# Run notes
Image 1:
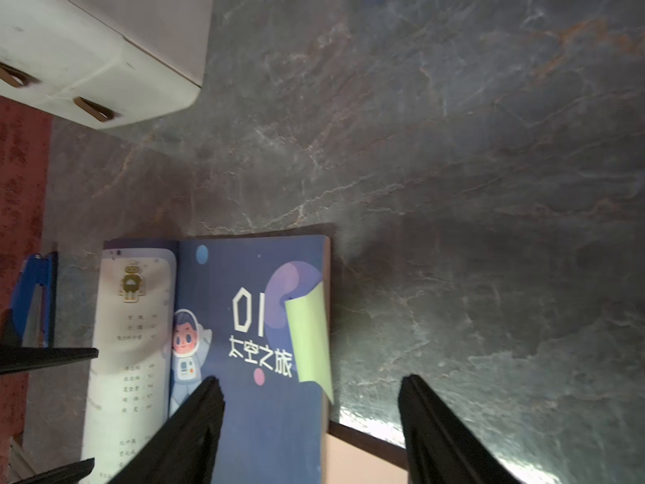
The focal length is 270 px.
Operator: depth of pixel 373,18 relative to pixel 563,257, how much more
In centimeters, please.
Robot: roughly 5.5 centimetres
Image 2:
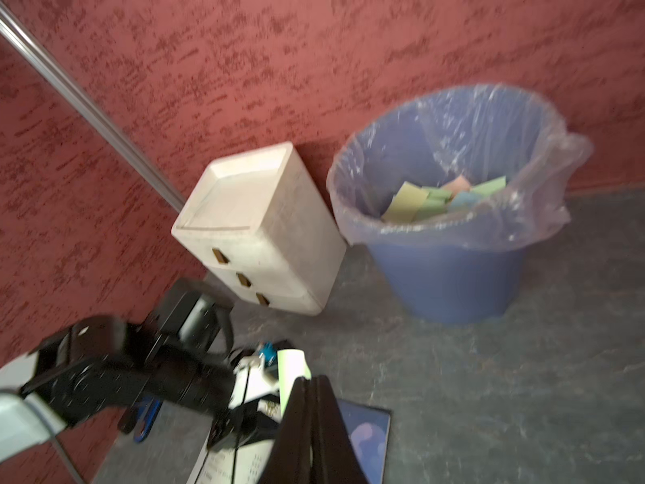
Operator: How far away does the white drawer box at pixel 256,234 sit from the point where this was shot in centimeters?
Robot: roughly 43.9 centimetres
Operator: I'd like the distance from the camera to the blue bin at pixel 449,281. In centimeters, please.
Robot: roughly 34.1 centimetres
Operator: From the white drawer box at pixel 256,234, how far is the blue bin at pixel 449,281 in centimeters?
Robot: roughly 28.6 centimetres
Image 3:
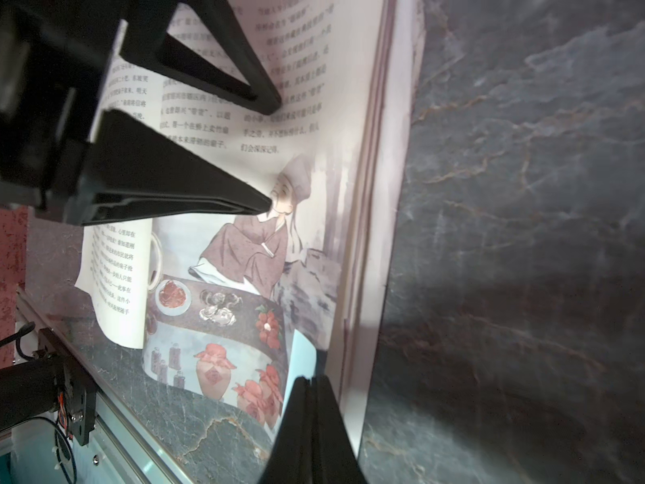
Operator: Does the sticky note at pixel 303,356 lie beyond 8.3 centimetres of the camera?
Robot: yes
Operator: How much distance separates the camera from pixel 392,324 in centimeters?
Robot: roughly 12.4 centimetres
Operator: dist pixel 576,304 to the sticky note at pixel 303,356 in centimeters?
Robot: roughly 11.3 centimetres
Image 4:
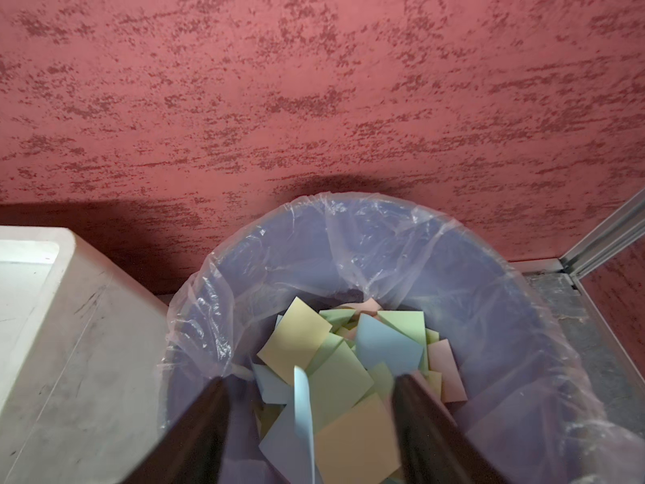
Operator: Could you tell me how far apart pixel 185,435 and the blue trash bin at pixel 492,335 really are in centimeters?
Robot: roughly 22.1 centimetres
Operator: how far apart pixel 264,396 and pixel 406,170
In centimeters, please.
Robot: roughly 27.2 centimetres
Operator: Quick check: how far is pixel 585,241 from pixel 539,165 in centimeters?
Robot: roughly 24.4 centimetres
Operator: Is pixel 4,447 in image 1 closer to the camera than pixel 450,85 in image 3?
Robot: no
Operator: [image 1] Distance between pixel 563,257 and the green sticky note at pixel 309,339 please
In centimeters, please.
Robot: roughly 15.0 centimetres
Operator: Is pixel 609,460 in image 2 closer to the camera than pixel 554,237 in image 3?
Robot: no
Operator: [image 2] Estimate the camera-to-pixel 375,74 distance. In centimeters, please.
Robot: roughly 47.5 centimetres
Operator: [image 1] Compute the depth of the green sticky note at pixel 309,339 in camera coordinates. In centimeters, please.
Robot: roughly 19.5 centimetres
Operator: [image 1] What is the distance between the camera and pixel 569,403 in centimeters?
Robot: roughly 13.5 centimetres
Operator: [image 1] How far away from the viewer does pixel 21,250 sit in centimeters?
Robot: roughly 50.1 centimetres
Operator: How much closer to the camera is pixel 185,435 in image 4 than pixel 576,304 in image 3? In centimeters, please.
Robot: 2.8 centimetres
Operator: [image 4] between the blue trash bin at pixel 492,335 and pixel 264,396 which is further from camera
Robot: pixel 264,396
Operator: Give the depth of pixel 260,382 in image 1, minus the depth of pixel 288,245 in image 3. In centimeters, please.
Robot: 6.7 centimetres
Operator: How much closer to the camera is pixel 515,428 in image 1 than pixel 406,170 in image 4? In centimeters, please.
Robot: 17.8 centimetres
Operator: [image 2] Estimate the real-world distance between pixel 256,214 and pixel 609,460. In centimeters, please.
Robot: roughly 52.0 centimetres
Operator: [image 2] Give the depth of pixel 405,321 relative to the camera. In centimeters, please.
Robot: roughly 50.3 centimetres
